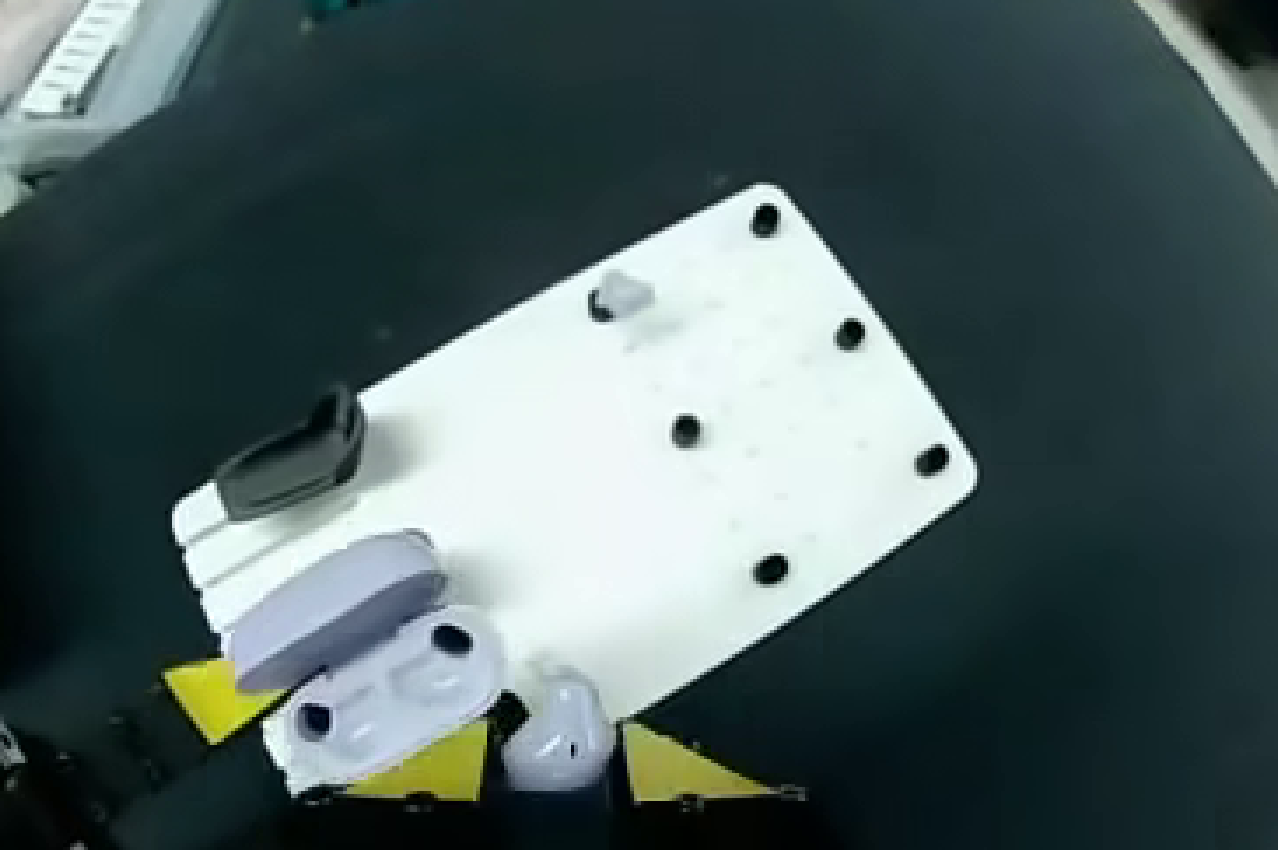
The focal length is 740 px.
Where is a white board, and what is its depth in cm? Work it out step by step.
Position in the image: (607, 547)
Endpoints: (467, 333), (680, 687)
Apparent size = √((680 − 467)² + (687 − 333)²) = 413 px
Real size ≈ 15.9 cm
Depth = focal length × real size / apparent size = 740 × 15.9 / 413 = 28.5 cm
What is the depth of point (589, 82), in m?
0.33
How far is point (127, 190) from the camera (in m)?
0.34
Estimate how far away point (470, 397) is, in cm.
28.6
